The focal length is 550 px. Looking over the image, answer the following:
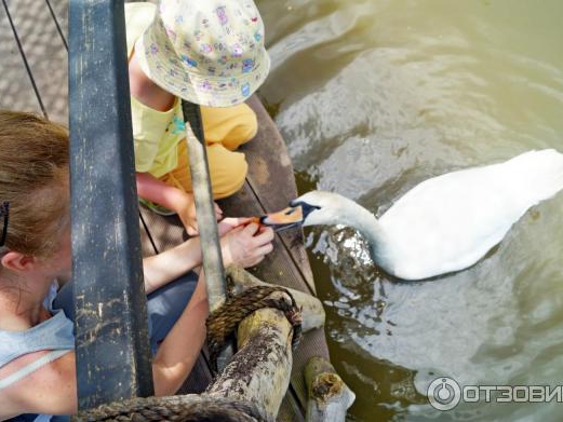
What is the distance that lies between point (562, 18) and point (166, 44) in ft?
8.18

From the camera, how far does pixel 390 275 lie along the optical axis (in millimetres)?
2426

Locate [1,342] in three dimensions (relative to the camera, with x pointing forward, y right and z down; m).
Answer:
(1.19, -0.62, 0.29)

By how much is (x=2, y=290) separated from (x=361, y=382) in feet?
4.93

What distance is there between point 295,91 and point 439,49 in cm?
83

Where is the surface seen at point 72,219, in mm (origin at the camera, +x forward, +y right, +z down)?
(826, -318, 13)

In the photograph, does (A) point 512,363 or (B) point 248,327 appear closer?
(B) point 248,327

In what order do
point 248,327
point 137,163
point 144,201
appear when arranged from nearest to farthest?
point 248,327 → point 137,163 → point 144,201

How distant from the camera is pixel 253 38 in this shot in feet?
4.69

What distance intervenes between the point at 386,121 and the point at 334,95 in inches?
12.4

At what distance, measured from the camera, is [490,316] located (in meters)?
2.40

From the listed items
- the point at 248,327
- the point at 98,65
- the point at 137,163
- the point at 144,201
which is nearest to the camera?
the point at 98,65

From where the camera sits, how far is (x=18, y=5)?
2626mm

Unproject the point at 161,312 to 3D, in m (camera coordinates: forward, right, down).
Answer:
(1.81, -0.40, 0.34)

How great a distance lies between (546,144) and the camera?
2742 mm

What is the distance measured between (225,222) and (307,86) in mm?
1335

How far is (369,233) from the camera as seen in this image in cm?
214

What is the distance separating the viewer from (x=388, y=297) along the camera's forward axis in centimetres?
241

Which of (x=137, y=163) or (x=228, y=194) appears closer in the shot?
(x=137, y=163)

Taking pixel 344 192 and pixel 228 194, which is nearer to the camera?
pixel 228 194

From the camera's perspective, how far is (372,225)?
210cm

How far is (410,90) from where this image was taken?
2.94 metres

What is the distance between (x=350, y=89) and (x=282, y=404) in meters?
1.77
